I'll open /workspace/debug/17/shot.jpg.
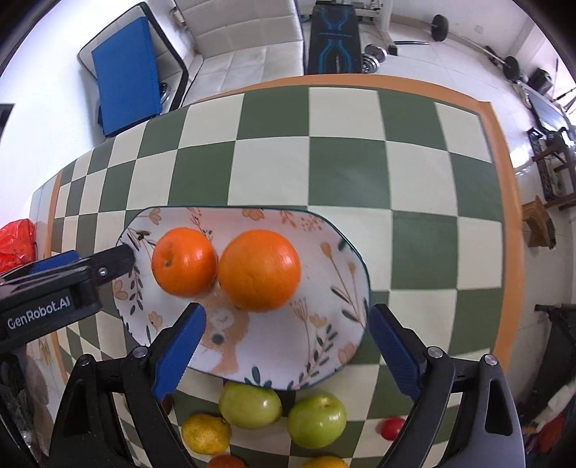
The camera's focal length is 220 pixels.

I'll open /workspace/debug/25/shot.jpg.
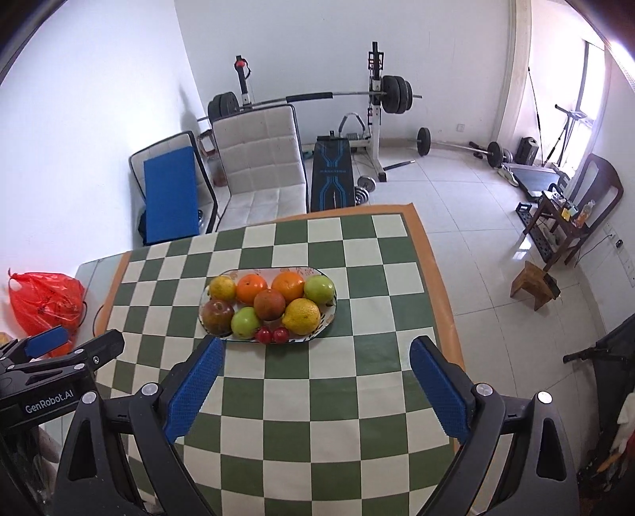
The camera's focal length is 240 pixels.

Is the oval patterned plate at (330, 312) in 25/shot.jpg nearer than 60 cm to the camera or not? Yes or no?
yes
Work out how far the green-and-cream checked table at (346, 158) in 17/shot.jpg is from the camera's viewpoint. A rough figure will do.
20 cm
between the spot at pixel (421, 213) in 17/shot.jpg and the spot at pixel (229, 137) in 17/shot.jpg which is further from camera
the spot at pixel (229, 137) in 17/shot.jpg
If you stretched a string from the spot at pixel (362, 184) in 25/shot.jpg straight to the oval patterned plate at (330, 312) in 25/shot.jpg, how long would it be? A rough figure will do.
148 cm
